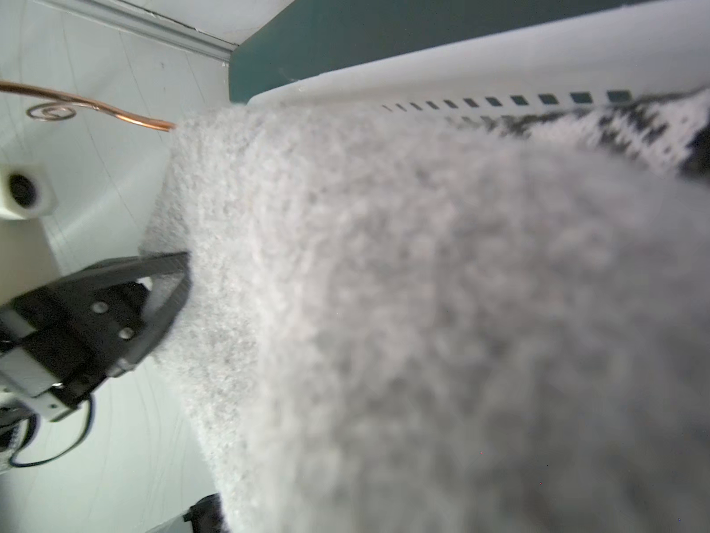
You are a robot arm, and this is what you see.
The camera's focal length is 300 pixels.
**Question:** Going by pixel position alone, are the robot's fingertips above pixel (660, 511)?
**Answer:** Yes.

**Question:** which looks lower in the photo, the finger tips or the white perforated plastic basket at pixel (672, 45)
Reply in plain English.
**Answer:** In the photo, the finger tips appear lower than the white perforated plastic basket at pixel (672, 45).

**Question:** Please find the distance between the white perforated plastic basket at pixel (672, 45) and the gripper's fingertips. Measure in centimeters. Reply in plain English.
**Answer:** From the fingertips, the distance to the white perforated plastic basket at pixel (672, 45) comes to 12.4 cm.

